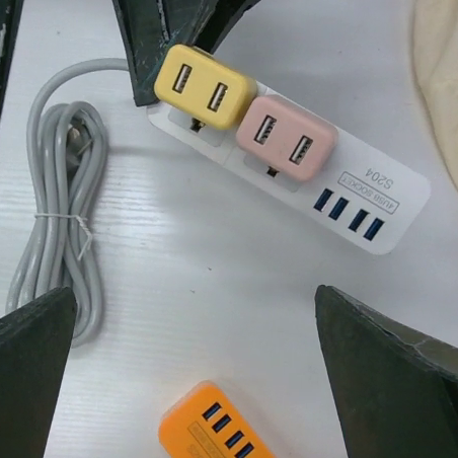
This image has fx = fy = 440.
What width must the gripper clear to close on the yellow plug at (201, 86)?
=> About 2.5 centimetres
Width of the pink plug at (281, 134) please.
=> About 2.7 centimetres
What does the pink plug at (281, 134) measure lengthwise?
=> About 4.0 centimetres
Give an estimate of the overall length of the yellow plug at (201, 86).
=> About 4.2 centimetres
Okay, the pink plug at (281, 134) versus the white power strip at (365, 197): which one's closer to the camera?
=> The pink plug
